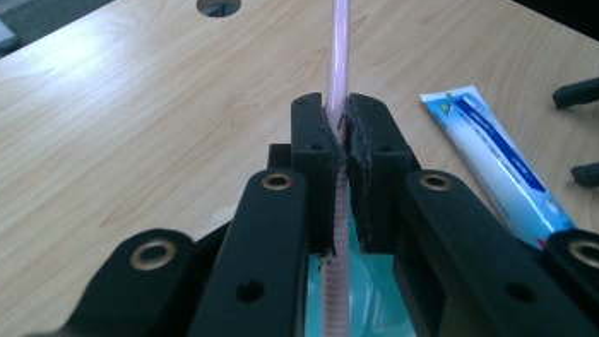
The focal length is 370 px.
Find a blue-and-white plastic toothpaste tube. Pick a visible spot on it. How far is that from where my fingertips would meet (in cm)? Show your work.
Where the fingertips would meet: at (328, 115), depth ≈ 10.8 cm
Blue-and-white plastic toothpaste tube: at (534, 214), depth ≈ 26.0 cm
Ahead = object depth - fingertip depth = 26.0 - 10.8 = 15.2 cm
Right of the fingertips ≈ 15.3 cm
Down from the fingertips ≈ 6.3 cm
Total distance = √(ahead² + right² + down²) = √(15.2² + 15.3² + 6.3²) = 22.5 cm
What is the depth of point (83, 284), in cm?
24.3
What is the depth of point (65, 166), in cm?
28.8
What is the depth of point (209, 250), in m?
0.069
